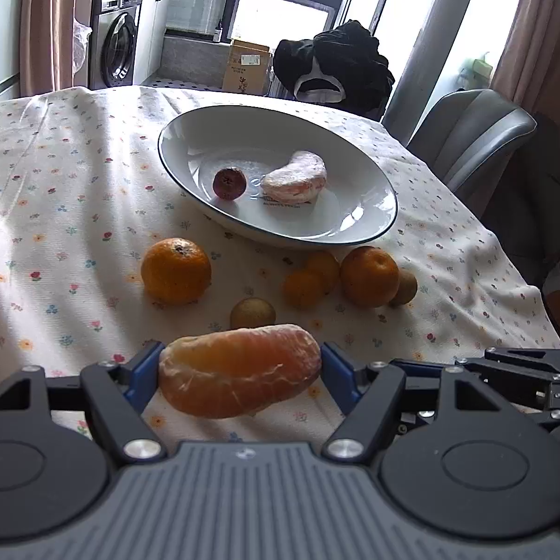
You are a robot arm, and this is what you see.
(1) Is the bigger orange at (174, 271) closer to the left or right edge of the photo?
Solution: Left
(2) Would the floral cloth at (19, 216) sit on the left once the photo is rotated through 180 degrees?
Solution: No
